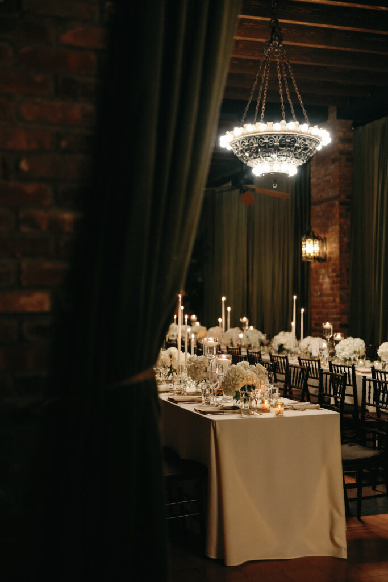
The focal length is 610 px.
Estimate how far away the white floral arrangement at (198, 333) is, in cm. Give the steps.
Opposite edges: (190, 330), (207, 330)
Real span ≈ 25.0 cm
Span in the image = 207 - 190 = 17 px
Distance from the camera = focal length * real span / span in the image = 610 * 25.0 / 17 = 897.1 cm
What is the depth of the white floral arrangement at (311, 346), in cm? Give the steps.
Opposite edges: (298, 346), (322, 346)
Real span ≈ 26.9 cm
Span in the image = 322 - 298 = 24 px
Distance from the camera = focal length * real span / span in the image = 610 * 26.9 / 24 = 683.7 cm
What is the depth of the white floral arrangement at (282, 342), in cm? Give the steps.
Opposite edges: (282, 331), (282, 354)
Real span ≈ 27.7 cm
Span in the image = 354 - 331 = 23 px
Distance from the camera = focal length * real span / span in the image = 610 * 27.7 / 23 = 734.7 cm
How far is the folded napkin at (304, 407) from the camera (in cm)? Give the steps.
Opposite edges: (284, 407), (320, 405)
Real span ≈ 21.4 cm
Span in the image = sqrt((320 - 284)^2 + (407 - 405)^2) = 36 px
Distance from the camera = focal length * real span / span in the image = 610 * 21.4 / 36 = 362.6 cm
